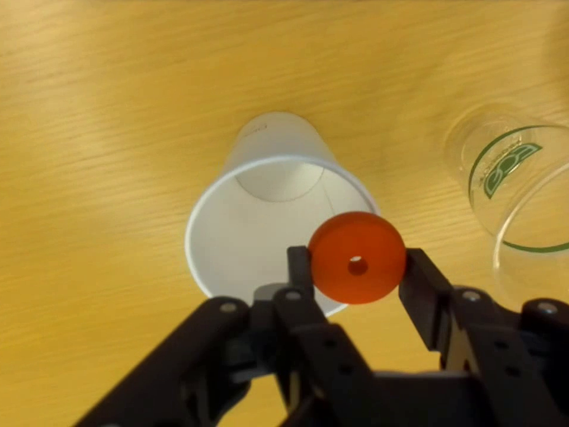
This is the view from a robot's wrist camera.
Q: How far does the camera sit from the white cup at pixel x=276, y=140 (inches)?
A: The white cup at pixel x=276, y=140 sits about 7.6 in away.
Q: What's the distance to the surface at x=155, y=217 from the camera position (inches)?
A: Roughly 12.1 in.
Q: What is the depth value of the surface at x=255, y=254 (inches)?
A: Roughly 9.6 in.
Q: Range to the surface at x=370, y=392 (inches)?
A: 3.2 in or so.
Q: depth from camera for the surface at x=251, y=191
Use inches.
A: About 11.4 in.
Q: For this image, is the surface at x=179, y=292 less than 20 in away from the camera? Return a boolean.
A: true
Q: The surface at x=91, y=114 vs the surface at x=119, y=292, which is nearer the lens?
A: The surface at x=91, y=114, I think.
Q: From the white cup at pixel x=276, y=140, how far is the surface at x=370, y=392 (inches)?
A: They're about 5.1 in apart.
